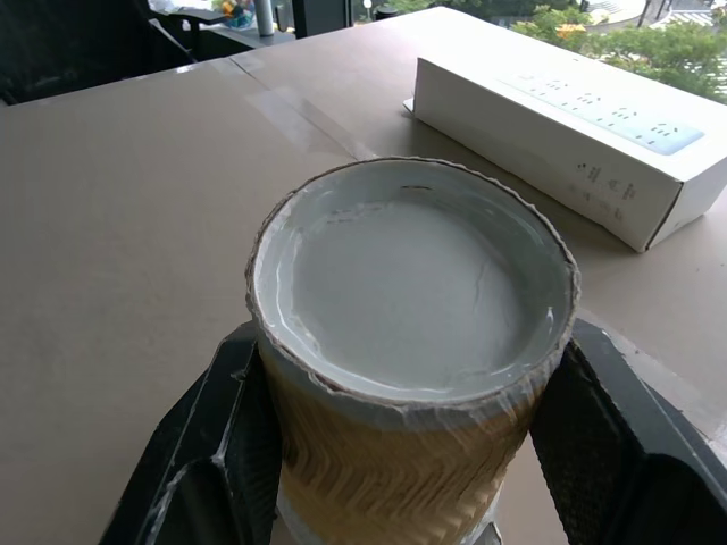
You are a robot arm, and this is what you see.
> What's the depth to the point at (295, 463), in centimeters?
Estimated at 7.8 cm.
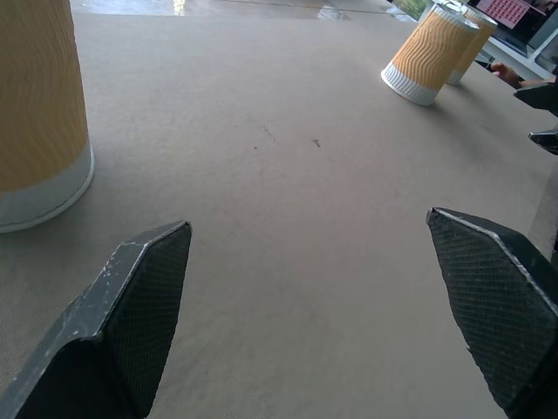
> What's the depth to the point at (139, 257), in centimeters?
Estimated at 7.1 cm.
